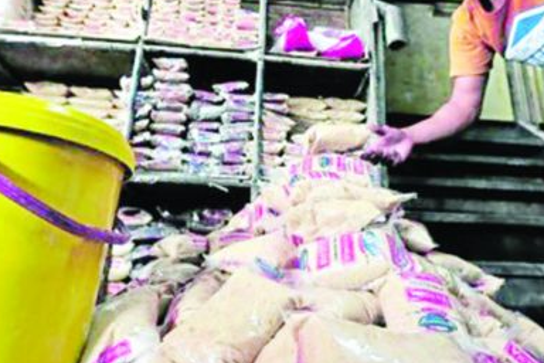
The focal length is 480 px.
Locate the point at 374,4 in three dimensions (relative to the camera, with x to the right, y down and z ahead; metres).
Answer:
(0.61, -1.05, 2.71)

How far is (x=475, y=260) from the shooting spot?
234 cm

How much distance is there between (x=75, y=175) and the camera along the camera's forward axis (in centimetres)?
88

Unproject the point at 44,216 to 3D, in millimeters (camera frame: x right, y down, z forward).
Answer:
(-370, 53, 807)

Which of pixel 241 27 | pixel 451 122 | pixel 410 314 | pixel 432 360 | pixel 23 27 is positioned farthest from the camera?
pixel 241 27

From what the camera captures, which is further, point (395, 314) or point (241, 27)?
point (241, 27)

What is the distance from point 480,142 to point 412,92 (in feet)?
5.86

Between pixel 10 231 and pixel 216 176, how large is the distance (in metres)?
1.52

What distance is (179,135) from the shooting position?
8.36 feet

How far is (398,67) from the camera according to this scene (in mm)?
4852

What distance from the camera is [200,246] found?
5.95ft

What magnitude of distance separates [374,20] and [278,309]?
84.5 inches

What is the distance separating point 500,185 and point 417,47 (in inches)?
107

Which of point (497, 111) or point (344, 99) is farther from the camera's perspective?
point (497, 111)

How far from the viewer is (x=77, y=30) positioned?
2.62 m

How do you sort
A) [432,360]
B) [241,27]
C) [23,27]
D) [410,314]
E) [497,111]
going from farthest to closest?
[497,111]
[241,27]
[23,27]
[410,314]
[432,360]

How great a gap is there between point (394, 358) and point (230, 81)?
2.26 metres

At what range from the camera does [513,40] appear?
1.49 m

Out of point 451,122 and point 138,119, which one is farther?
point 138,119

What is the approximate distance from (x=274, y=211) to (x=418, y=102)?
3.64 m

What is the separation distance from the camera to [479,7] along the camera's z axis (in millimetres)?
1524

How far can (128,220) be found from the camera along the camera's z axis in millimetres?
2432

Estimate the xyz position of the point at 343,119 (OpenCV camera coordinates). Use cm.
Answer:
(42, -36, 270)
